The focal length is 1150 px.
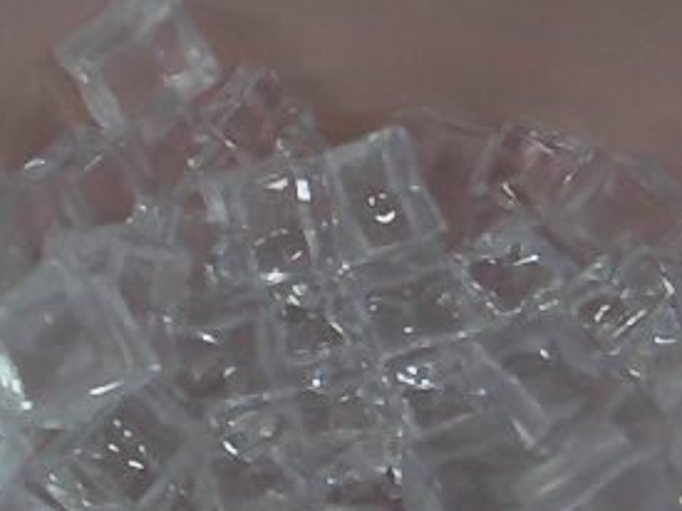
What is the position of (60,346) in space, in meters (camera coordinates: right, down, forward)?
(-0.048, 0.016, 0.195)

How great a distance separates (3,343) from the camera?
0.626ft

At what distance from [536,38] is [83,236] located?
0.106 meters

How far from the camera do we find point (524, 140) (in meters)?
0.251

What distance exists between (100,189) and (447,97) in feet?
0.268

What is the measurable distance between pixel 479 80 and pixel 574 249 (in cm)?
4.4

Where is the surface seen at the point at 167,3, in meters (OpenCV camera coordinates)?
(-0.035, -0.051, 0.233)

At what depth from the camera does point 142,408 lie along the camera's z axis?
19.8 centimetres

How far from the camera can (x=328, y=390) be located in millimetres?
212

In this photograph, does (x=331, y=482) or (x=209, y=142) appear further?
(x=209, y=142)

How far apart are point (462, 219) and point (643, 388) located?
55 millimetres

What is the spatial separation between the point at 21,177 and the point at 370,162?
70 millimetres

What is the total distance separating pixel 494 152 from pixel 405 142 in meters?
0.021

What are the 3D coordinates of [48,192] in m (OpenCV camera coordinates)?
(-0.056, -0.012, 0.216)

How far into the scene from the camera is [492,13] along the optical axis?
25.3 cm

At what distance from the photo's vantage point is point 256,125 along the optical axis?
23.9 cm

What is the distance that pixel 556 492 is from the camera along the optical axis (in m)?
0.197

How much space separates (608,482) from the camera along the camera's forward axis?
191 millimetres

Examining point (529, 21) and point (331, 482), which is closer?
point (331, 482)

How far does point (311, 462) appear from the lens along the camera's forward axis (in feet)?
0.667
